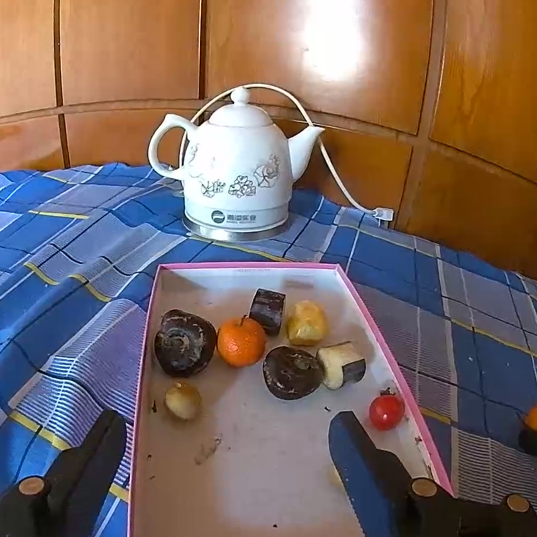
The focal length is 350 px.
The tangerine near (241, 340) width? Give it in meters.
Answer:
Probably around 0.038 m.
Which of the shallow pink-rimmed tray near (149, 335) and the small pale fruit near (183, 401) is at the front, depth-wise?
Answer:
the small pale fruit
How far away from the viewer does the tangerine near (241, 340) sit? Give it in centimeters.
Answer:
Somewhere near 26.2 cm.
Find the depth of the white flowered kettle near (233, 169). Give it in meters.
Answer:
The white flowered kettle near (233, 169) sits about 0.397 m away.
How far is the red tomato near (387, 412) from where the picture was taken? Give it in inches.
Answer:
Maybe 8.9 in.
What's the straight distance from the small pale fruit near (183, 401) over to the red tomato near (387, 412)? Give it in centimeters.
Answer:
14.3 cm
